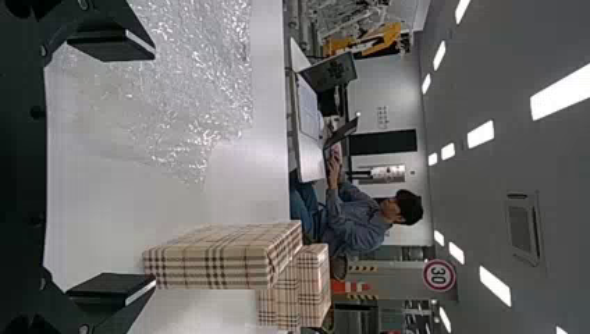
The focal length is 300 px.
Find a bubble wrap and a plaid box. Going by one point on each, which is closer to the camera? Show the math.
Bubble wrap: pixel (164, 106), depth ≈ 25.8 cm
Plaid box: pixel (234, 258), depth ≈ 21.7 cm
Comparison: 21.7 < 25.8
Closer to the camera: plaid box
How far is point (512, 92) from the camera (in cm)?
360.8
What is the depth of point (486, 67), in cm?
427.8
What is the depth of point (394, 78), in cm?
754.2
